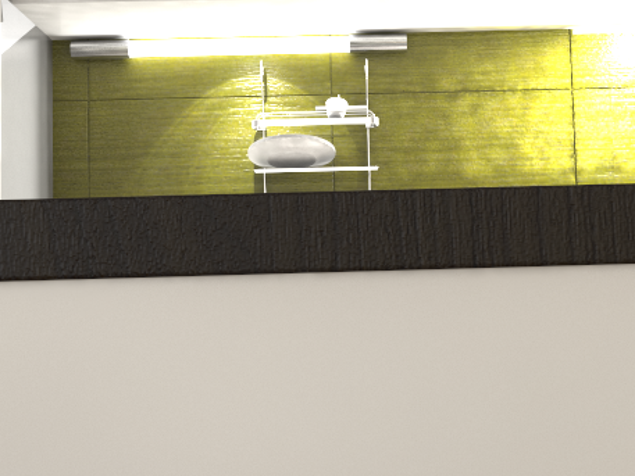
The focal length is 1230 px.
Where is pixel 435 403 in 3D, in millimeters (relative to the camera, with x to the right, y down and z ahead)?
(78, 108, 809)

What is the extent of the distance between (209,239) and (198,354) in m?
0.08

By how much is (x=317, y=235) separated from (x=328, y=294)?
4 centimetres

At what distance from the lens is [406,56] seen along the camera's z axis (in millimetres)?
2650

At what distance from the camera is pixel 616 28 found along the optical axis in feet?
8.68

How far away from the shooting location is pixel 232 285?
2.67 feet

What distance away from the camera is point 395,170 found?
2.64m

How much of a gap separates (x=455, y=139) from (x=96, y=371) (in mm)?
1901

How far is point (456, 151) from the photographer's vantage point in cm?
264

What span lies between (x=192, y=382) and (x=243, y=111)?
187cm

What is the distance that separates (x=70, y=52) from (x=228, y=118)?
0.37m

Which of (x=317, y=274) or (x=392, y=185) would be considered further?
(x=392, y=185)

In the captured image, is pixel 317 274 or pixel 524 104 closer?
pixel 317 274

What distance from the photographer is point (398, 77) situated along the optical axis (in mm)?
2647

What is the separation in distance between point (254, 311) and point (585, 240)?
0.22m

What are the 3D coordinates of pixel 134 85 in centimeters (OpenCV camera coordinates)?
(-39, -33, 266)

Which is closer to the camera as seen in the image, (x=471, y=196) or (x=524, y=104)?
(x=471, y=196)

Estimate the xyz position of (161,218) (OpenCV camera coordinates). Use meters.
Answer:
(-0.10, -0.01, 0.81)

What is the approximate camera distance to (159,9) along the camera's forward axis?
2.39 meters

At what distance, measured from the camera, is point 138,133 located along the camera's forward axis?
2.65m

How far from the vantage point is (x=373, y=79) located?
2.65 meters
